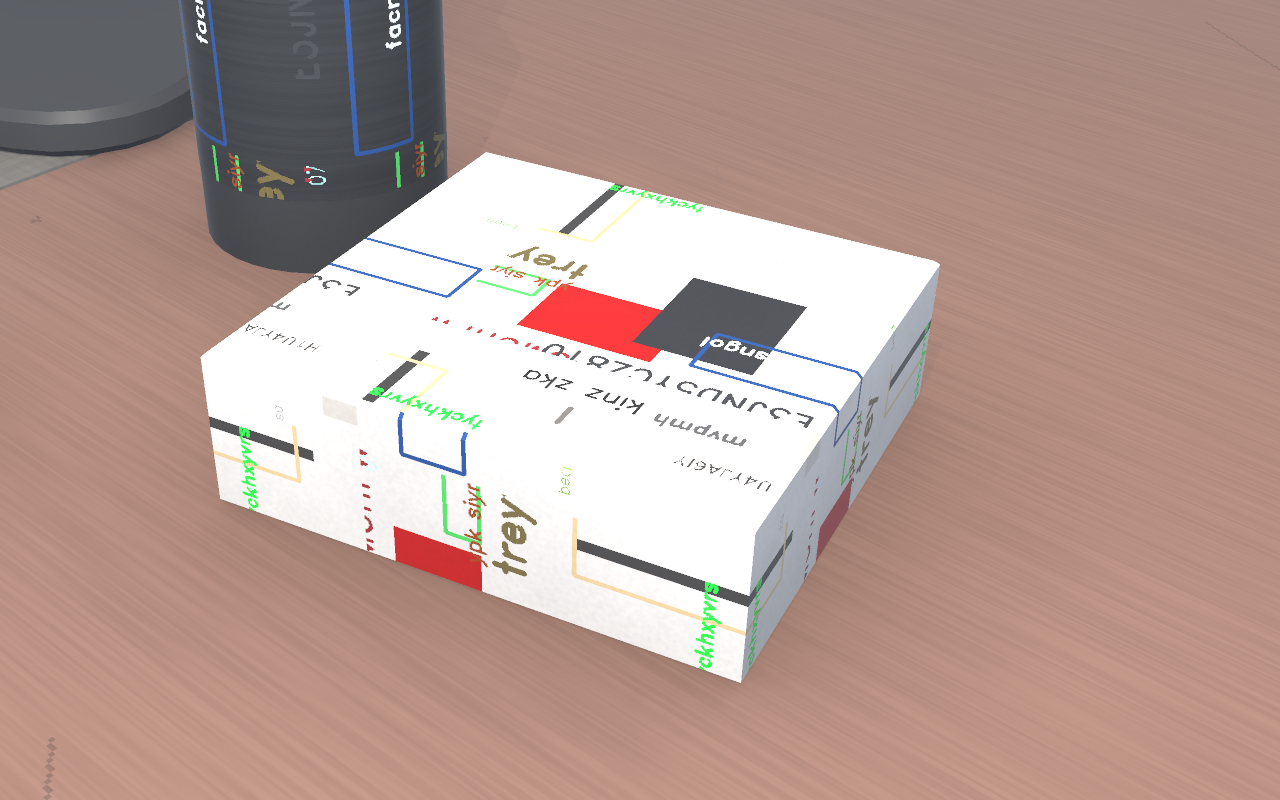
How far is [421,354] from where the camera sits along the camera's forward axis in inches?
8.69

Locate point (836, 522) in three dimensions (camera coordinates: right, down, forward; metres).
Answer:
(0.029, 0.018, 0.231)

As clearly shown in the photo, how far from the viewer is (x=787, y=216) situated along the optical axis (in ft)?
1.050

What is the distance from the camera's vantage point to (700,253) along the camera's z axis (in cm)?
24.9

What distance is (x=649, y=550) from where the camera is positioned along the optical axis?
200 mm

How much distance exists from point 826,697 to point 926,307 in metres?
0.073

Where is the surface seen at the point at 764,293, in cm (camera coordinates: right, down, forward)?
(1.9, -1.6, 23.9)

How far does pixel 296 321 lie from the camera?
0.227 metres

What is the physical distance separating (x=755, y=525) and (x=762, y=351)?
0.040 m

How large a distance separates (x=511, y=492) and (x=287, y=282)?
0.103m

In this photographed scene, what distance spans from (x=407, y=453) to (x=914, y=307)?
0.082 m

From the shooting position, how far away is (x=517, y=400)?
21.2 centimetres

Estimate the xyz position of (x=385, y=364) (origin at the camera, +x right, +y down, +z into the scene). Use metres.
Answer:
(-0.035, -0.005, 0.218)

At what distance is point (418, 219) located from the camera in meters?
0.255

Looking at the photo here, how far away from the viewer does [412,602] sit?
217mm

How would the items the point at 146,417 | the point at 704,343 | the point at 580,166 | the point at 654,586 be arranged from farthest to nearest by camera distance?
the point at 580,166
the point at 146,417
the point at 704,343
the point at 654,586

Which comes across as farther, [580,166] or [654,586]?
[580,166]

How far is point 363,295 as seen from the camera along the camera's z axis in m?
0.234

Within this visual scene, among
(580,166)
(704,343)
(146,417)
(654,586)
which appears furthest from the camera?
(580,166)

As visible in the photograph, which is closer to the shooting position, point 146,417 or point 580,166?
point 146,417

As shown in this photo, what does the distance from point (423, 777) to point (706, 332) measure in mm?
77

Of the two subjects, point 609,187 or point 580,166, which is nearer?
point 609,187
